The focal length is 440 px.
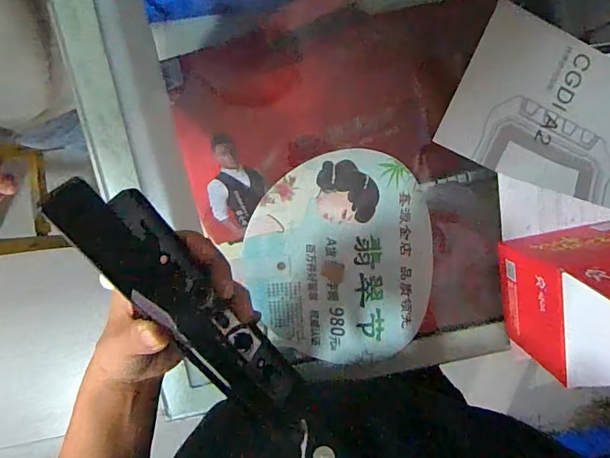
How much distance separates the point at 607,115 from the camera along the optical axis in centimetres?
40.6

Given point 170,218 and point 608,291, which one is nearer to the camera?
point 608,291

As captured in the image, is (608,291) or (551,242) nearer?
(608,291)

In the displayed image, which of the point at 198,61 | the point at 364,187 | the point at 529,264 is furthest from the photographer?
the point at 198,61

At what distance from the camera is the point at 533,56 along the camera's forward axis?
1.291 ft

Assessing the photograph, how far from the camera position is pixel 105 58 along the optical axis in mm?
407

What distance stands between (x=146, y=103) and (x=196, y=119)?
0.12 meters

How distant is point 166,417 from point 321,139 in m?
0.37

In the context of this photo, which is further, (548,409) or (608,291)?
(548,409)

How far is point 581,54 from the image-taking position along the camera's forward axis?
394 mm

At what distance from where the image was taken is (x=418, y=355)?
0.46 metres

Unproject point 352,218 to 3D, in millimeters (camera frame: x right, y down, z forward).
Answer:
(47, -10, 426)

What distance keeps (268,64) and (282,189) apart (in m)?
0.22

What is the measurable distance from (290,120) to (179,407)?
0.36m

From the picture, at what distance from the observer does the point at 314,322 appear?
1.459 ft

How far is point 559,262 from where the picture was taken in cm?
34.2

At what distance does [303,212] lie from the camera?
16.70 inches

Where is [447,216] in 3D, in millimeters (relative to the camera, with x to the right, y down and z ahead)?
(184, -15, 551)

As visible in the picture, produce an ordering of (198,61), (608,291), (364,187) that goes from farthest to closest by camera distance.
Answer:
1. (198,61)
2. (364,187)
3. (608,291)

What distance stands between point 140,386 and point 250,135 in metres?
0.34

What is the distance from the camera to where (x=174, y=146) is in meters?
0.44

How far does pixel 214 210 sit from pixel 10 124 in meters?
0.26

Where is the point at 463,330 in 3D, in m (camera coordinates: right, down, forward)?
(0.171, 0.109, 0.459)
